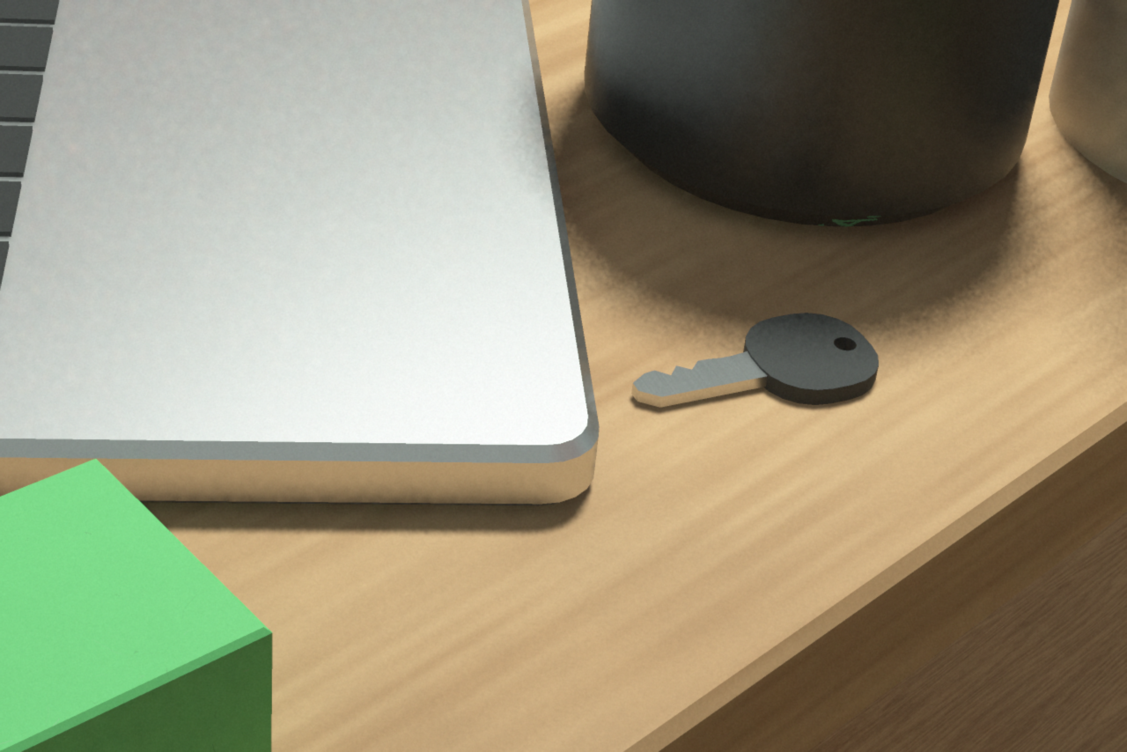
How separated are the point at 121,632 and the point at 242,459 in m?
0.061

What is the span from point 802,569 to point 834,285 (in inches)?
3.15

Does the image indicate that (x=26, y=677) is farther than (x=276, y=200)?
No

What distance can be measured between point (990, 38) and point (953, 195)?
3.3 cm

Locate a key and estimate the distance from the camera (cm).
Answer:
(777,365), 37.4 cm

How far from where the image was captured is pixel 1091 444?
372 millimetres

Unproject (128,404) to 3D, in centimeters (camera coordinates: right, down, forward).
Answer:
(-6.6, 0.4, 33.6)

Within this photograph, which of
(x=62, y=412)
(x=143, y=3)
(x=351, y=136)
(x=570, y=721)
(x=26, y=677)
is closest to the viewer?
(x=26, y=677)

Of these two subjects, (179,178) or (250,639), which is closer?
(250,639)

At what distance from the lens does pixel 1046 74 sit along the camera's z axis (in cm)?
47.6

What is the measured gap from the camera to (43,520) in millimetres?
290

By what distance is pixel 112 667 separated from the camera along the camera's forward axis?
0.269m

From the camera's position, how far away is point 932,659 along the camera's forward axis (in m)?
1.397

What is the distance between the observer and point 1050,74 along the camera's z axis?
0.476 m

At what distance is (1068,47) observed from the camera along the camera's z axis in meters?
0.452

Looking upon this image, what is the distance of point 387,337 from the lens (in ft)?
1.169

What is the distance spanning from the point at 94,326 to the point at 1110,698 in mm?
1129

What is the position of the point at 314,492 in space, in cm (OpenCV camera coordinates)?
(-3.8, 1.8, 33.6)
